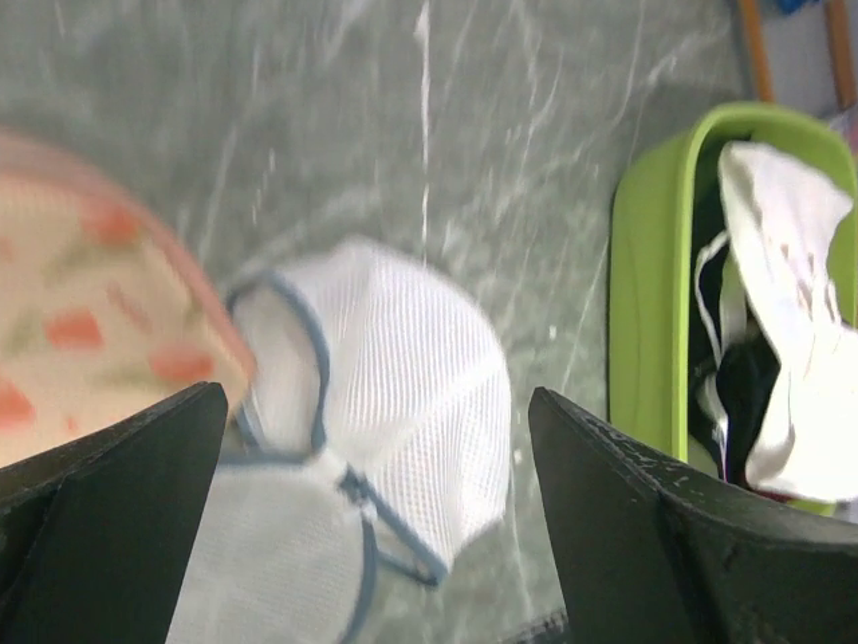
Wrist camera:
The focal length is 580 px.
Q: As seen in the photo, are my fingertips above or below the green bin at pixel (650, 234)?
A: below
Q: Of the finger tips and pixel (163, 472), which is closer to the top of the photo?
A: the finger tips
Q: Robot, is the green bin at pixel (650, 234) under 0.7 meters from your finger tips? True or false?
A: true
